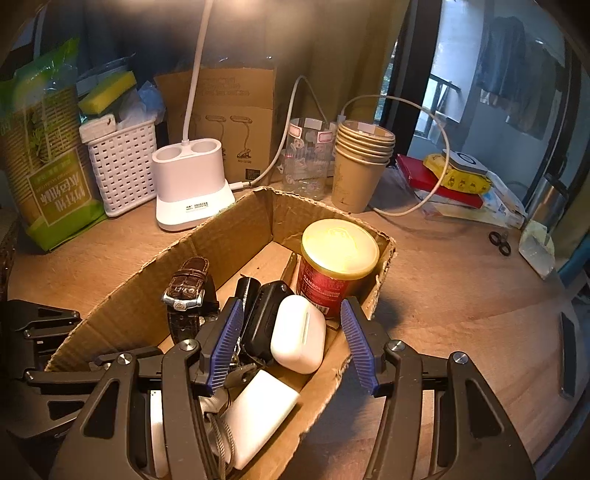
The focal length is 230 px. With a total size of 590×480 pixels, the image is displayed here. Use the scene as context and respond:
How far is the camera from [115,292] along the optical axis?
0.109 meters

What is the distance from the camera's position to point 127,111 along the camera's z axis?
0.193 metres

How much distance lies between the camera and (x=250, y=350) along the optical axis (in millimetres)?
132

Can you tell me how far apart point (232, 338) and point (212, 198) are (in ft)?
0.720

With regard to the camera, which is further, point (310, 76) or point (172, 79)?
point (310, 76)

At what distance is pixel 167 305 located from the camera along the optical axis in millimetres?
115

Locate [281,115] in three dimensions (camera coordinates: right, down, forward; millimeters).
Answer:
(-14, -169, 272)

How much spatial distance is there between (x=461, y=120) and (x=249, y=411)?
2412mm

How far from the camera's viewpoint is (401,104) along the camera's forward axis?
409 mm

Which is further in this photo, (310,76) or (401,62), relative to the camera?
(401,62)

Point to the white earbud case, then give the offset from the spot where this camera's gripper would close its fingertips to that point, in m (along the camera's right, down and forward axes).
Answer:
[299,334], offset (0.004, 0.024, 0.010)

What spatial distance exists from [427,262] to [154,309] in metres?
0.293

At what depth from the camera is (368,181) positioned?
266 millimetres

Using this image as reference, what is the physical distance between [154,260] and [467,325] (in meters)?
0.301

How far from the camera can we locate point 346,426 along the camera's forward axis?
0.122 metres

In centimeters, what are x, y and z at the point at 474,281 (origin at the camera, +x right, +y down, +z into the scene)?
(24.4, 5.3, 22.9)

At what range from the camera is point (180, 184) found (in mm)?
252

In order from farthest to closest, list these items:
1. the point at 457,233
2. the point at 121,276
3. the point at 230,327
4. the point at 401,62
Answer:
1. the point at 401,62
2. the point at 457,233
3. the point at 121,276
4. the point at 230,327
